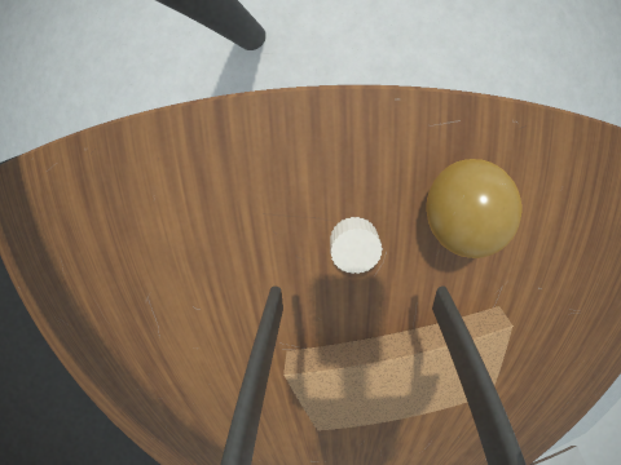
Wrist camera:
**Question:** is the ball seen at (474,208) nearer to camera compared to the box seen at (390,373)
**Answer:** yep

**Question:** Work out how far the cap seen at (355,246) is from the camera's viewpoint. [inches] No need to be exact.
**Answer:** 5

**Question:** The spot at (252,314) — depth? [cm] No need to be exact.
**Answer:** 17

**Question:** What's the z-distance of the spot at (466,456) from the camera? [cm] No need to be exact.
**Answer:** 29

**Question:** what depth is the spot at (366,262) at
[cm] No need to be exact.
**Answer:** 13

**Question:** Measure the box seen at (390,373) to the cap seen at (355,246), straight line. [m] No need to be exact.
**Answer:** 0.09

